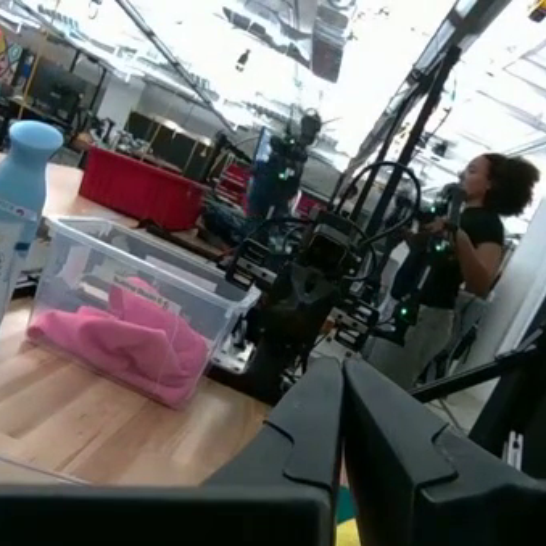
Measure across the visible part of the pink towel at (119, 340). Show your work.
Physical size ≈ 10.3 cm
Edges: (105, 371), (141, 297)
Size in pixels = √((141 - 105)² + (371 - 297)²) = 82 px
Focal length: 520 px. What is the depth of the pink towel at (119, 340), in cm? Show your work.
Distance = focal length · physical size / size in pixels = 520 · 10.3 / 82 = 65.3 cm
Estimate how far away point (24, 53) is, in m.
5.08
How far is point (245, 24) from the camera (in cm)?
521.5
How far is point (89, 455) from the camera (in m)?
0.47
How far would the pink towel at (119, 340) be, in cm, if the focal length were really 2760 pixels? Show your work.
Distance = focal length · physical size / size in pixels = 2760 · 10.3 / 82 = 346.7 cm
